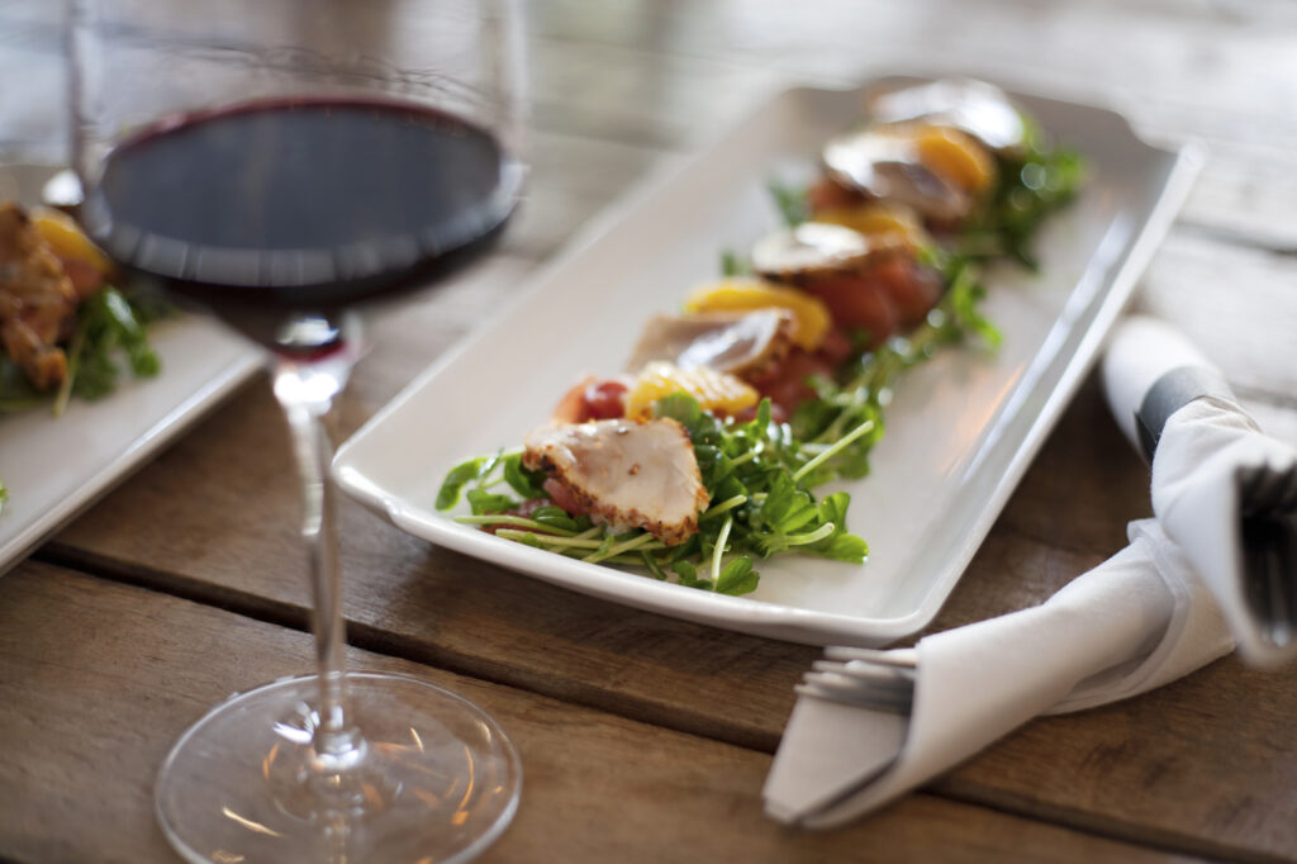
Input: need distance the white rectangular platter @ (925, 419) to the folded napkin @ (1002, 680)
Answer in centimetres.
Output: 15.8 cm
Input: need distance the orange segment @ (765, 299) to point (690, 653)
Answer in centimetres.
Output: 17.4 cm
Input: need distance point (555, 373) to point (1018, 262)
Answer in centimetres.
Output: 19.1 cm
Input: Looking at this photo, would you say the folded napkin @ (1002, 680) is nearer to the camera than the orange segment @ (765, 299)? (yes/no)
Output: Yes
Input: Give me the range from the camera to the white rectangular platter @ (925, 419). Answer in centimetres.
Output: 59.4 cm
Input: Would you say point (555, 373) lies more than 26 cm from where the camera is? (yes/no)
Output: Yes
